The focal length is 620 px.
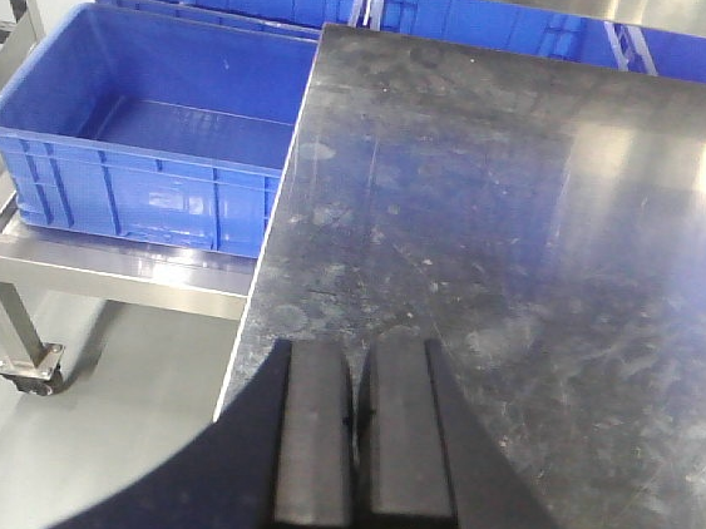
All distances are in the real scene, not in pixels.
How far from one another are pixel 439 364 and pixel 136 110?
3.388 ft

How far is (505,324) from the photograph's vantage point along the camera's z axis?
1.081 ft

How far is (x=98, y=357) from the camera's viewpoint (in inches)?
46.66

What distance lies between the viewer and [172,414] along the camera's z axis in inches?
44.47

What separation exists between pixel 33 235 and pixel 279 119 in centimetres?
43.2

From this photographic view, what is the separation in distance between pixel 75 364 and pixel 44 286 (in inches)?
15.38

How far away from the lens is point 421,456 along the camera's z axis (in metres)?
0.09

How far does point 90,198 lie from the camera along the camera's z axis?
791 mm

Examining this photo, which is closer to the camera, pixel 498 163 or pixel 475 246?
pixel 475 246

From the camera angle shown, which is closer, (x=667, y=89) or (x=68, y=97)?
(x=667, y=89)

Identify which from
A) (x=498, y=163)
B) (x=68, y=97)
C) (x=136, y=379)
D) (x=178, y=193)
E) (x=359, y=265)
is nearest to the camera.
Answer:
(x=359, y=265)

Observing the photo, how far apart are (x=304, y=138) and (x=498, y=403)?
0.21 m

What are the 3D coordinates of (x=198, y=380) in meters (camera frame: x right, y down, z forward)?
(-0.293, 0.220, 1.182)

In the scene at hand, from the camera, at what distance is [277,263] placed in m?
0.34

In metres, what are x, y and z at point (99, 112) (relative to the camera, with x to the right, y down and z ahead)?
(-0.411, -0.248, 0.999)

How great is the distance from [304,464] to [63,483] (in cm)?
109.7

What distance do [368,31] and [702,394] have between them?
0.36 m

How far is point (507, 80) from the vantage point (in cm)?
48.9

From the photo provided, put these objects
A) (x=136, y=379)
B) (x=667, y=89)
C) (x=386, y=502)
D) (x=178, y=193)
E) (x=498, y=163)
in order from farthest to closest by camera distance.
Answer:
1. (x=136, y=379)
2. (x=178, y=193)
3. (x=667, y=89)
4. (x=498, y=163)
5. (x=386, y=502)

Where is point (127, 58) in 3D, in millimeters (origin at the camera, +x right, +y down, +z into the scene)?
(-364, -333, 990)

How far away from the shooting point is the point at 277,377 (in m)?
0.10

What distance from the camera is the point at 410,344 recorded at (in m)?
0.11

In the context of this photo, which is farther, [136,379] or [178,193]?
[136,379]
